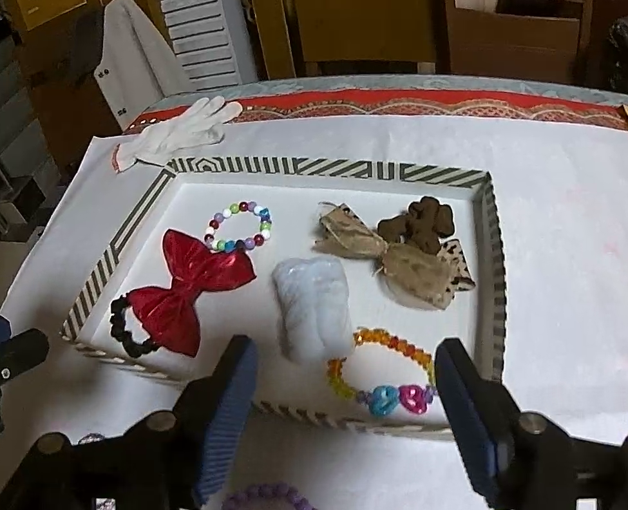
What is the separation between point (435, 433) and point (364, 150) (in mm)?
314

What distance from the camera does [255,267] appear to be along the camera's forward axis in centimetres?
33.7

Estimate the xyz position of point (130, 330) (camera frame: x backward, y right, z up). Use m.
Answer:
(-0.308, -0.158, -0.065)

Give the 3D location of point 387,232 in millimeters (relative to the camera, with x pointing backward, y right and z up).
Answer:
(-310, 58, 18)

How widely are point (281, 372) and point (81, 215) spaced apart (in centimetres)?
34.7

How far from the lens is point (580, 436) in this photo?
0.656ft

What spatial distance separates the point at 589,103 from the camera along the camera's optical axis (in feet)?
1.456

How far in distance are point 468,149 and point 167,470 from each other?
426 mm

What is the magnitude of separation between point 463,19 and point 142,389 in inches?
34.78

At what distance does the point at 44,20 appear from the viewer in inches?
32.91

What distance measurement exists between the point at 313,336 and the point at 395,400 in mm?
68

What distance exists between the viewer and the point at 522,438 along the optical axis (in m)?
0.068

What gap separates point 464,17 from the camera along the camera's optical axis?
704 millimetres

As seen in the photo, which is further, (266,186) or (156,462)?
(266,186)

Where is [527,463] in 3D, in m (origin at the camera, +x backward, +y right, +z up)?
(-0.063, 0.042, -0.043)

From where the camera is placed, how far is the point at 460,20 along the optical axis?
0.710 meters

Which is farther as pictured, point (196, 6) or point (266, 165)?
point (196, 6)

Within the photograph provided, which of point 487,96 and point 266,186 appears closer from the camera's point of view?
point 266,186

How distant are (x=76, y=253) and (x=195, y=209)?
15.6 centimetres

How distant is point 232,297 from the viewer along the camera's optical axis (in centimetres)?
31.9

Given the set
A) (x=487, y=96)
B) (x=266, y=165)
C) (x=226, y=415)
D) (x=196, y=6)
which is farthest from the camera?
(x=196, y=6)

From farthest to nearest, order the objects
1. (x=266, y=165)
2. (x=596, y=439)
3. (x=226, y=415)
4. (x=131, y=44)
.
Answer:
(x=131, y=44)
(x=266, y=165)
(x=596, y=439)
(x=226, y=415)

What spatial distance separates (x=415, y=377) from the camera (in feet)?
0.830
